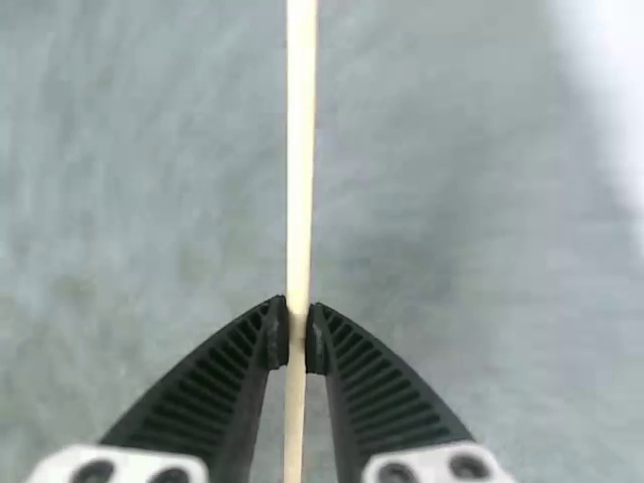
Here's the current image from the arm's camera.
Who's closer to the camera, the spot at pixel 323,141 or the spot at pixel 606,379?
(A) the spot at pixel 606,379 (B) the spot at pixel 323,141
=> (B)
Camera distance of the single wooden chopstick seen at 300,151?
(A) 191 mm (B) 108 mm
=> (B)
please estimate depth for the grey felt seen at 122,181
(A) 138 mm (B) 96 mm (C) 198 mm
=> (C)
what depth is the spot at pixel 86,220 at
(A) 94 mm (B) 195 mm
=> (B)
